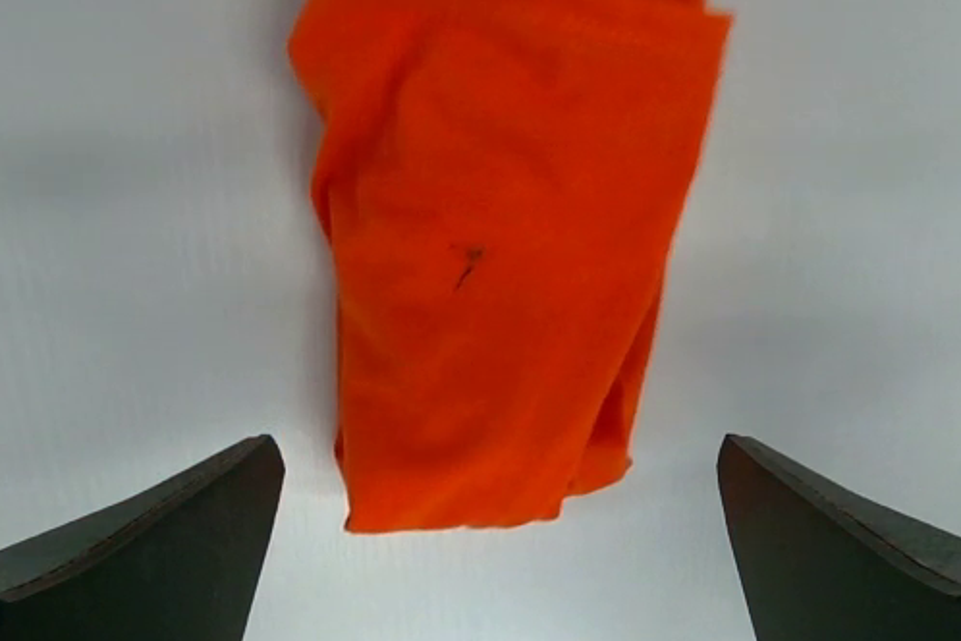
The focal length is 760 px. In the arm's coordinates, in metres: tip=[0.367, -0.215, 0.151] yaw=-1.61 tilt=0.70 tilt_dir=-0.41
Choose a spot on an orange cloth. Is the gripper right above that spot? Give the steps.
Orange cloth: at (508, 51)
Going straight down, the gripper lands at: (418, 352)
Gap right in the picture ≈ 0.028 m
Gap up in the picture ≈ 0.087 m
Picture right, in the arm's axes = (cos(yaw), sin(yaw)) = (cos(-1.61), sin(-1.61)) = (-0.039, -0.999)
Picture up, in the arm's axes = (-sin(yaw), cos(yaw)) = (0.999, -0.039)
Move = gap right * picture right + gap up * picture up = 0.028 * (-0.039, -0.999) + 0.087 * (0.999, -0.039) = (0.086, -0.031) m
New position = tip + move = (0.367, -0.215) + (0.086, -0.031) = (0.453, -0.246) m
Distance to move = sqrt(0.086^2 + (-0.031)^2) = 0.091 m
Lined up (within 0.02 m)? 0.091 >= 0.02, so no
